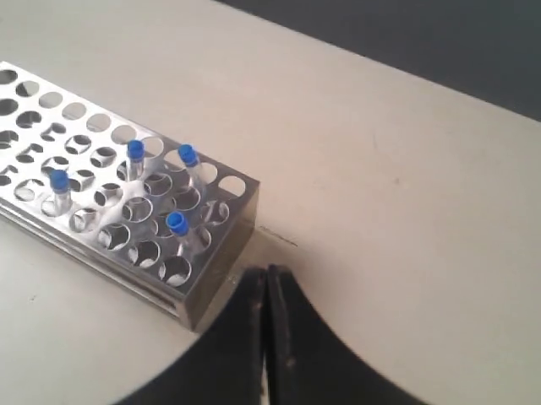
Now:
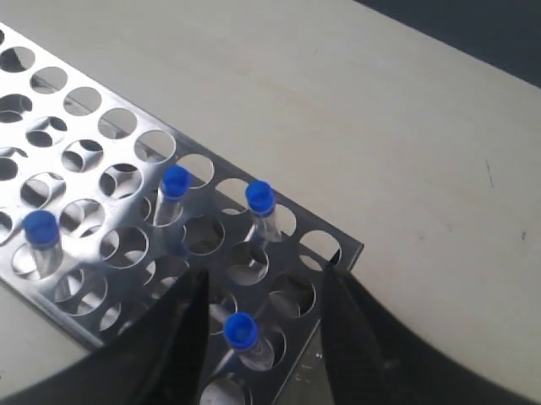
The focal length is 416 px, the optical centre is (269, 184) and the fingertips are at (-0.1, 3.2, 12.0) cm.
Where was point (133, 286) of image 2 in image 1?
[116, 216]
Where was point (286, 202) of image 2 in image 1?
[210, 161]
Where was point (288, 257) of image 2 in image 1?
[211, 192]
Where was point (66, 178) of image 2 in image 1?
[69, 159]
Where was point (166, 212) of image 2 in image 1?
[133, 172]
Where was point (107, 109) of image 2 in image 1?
[91, 115]
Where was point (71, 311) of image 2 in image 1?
[79, 232]
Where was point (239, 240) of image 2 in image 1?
[181, 186]
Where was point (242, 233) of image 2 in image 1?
[183, 182]
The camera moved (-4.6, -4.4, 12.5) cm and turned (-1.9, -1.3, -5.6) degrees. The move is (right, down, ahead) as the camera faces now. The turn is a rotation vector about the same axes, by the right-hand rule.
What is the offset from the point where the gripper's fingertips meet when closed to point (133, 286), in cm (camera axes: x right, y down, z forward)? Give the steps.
Match in image 1: (116, 216)
Lens distortion: small
Corrected for the turn = (116, 216) rotated by (1.9, 1.3, 5.6) degrees = (125, 188)
Disparity in y = 188 - 286 = -98 px
Pixels from centre = 188 - 184 = 4 px
Depth = (focal length · move down - pixels from centre · move ahead) / disparity = (416 · (-4.4) - 4 · 12.5) / (-98) = (-1830.4 - 50) / (-98) = -1880.4 / (-98) = 19.2 cm
Right of the camera = (x - centre x) · depth / focal length = (133 - 269) · 19.2 / 416 = -6.3 cm
Down from the camera = (y - centre y) · depth / focal length = (286 - 184) · 19.2 / 416 = 4.7 cm
Offset = (right, down, depth) - fingertips = (-6.3, 4.7, 19.2) - (-0.1, 3.2, 12.0) = (-6.2, 1.5, 7.2) cm
Between the fingers? no
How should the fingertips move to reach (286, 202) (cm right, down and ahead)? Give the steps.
Match in image 1: (210, 161)
Lens distortion: small
Corrected for the turn = (210, 161) rotated by (1.9, 1.3, 5.6) degrees = (223, 142)
Disparity in x = 223 - 286 = -63 px
Pixels from centre = 223 - 269 = -46 px
Depth = (focal length · move right - pixels from centre · move ahead) / disparity = (416 · (-4.6) - (-46) · 12.5) / (-63) = (-1913.6 - (-575)) / (-63) = -1338.6 / (-63) = 21.2 cm
Right of the camera = (x - centre x) · depth / focal length = (286 - 269) · 21.2 / 416 = 0.9 cm
Down from the camera = (y - centre y) · depth / focal length = (202 - 184) · 21.2 / 416 = 0.9 cm
Offset = (right, down, depth) - fingertips = (0.9, 0.9, 21.2) - (-0.1, 3.2, 12.0) = (1.0, -2.3, 9.2) cm
Between the fingers? no
